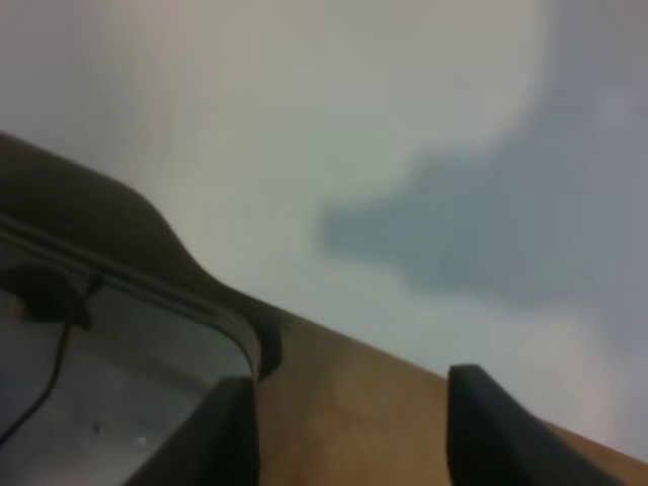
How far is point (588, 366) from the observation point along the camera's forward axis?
31.1cm

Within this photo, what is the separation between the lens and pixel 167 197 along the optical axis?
0.978 feet

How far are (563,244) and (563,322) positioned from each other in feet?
0.129

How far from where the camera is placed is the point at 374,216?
0.985 ft

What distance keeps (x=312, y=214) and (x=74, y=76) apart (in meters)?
0.128

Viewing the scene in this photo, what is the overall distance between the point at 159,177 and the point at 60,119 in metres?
0.053

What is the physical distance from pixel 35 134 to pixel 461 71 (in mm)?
202

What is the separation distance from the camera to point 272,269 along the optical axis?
0.303 m

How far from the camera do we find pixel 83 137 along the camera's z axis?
294 millimetres

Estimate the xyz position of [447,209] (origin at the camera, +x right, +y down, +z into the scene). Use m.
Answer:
(0.059, -0.017, 0.300)

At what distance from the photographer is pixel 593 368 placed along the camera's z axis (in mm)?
311

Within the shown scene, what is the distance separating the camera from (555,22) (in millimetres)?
284

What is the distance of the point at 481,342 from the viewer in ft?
1.015

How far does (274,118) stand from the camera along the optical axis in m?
0.294

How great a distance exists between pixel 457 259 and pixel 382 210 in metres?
0.044

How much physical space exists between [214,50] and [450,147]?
4.73 inches

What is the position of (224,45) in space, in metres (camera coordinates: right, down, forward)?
(-0.048, -0.093, 0.289)

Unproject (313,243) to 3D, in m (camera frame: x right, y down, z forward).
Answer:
(-0.006, 0.000, 0.302)
